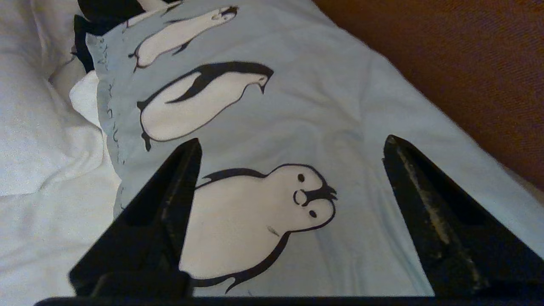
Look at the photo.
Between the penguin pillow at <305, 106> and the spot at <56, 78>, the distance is 61.6 cm.
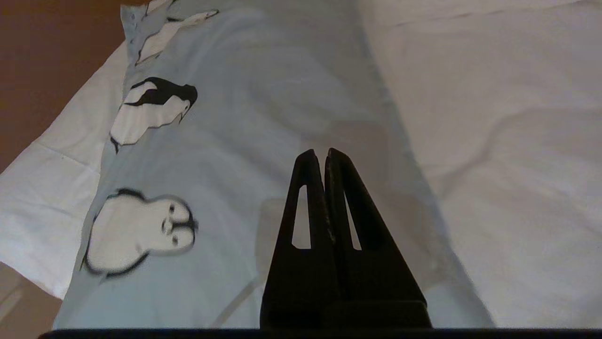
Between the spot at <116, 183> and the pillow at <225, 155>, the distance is 10.8 cm.
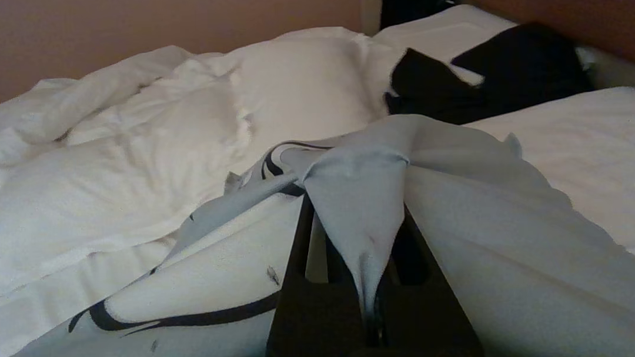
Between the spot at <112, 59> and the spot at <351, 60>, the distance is 161.6 cm.
